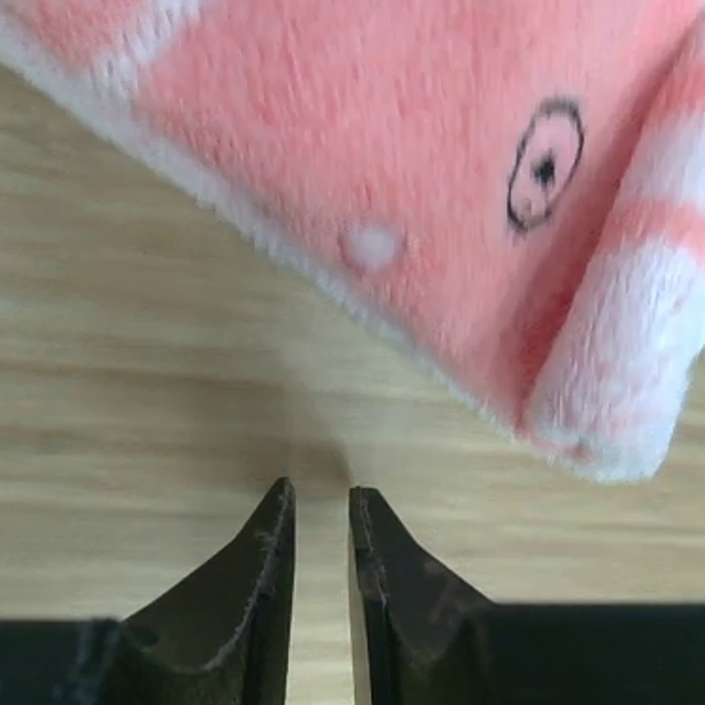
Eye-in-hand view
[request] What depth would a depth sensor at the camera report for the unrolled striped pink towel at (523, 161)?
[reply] 0.111 meters
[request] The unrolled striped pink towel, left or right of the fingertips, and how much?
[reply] 0.031 meters right
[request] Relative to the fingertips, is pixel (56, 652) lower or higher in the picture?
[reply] lower
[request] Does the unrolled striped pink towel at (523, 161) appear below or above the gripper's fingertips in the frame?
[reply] above
